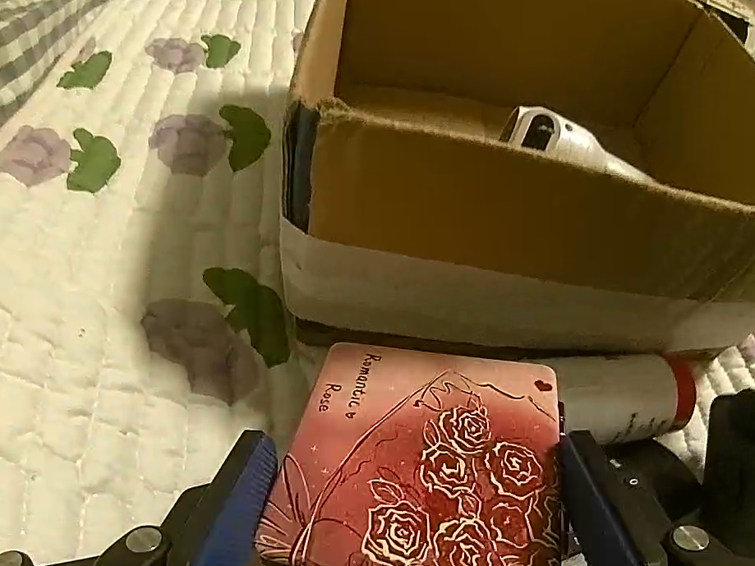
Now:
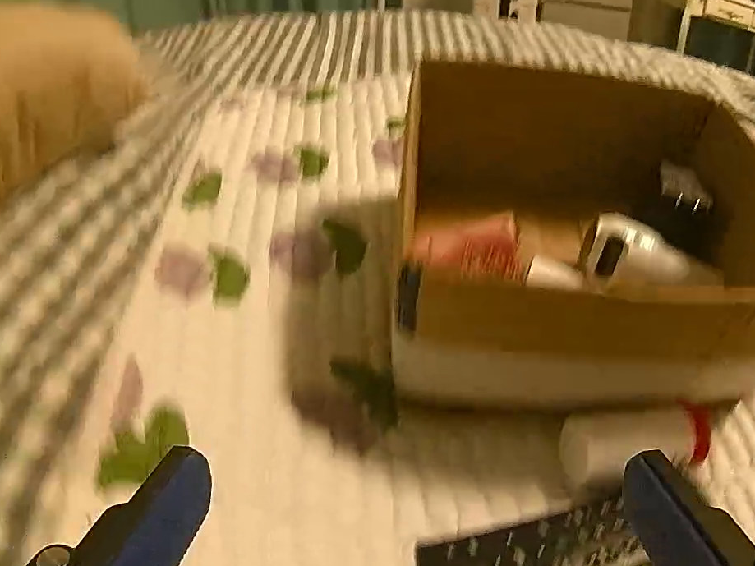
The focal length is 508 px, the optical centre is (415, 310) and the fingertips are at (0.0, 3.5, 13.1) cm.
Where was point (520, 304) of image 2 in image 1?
[451, 179]
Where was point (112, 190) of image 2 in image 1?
out of view
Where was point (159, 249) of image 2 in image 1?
[14, 127]
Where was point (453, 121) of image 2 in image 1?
out of view
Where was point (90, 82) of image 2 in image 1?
out of view
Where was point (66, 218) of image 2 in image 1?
out of view
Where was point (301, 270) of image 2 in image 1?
[184, 159]
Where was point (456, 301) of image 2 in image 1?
[365, 161]
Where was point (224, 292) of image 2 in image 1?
[82, 178]
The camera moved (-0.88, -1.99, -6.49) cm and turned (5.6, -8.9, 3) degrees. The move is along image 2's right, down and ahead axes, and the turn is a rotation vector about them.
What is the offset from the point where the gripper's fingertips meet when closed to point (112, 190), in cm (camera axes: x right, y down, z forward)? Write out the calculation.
Same point in image 1: out of view, so can't triangulate
Depth ≈ 23.9 cm
Right of the camera ≈ -16.8 cm
Down from the camera ≈ -6.6 cm
From the fingertips = (right, down, depth) - fingertips = (-16.8, -6.6, 23.9) - (0.0, 3.5, 13.1) = (-16.8, -10.1, 10.8) cm
Would closing now pinch that exact spot? no
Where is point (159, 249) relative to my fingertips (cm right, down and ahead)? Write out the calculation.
Same point in image 1: (14, 127)
Lens distortion: too large to triangulate
Depth ≈ 25.7 cm
Right of the camera ≈ -14.3 cm
Down from the camera ≈ -3.4 cm
From the fingertips = (right, down, depth) - fingertips = (-14.3, -3.4, 25.7) - (0.0, 3.5, 13.1) = (-14.3, -6.9, 12.6) cm
Would closing now pinch that exact spot? no
